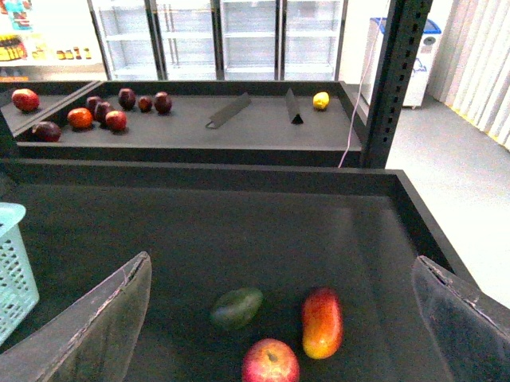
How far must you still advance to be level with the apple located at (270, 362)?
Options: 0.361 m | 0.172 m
0.172 m
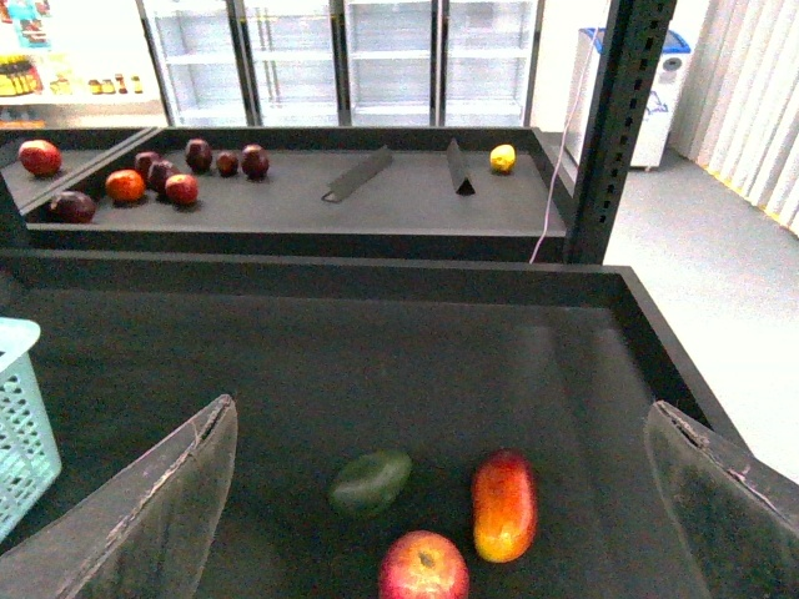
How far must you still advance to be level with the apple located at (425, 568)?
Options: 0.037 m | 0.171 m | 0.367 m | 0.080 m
0.171 m
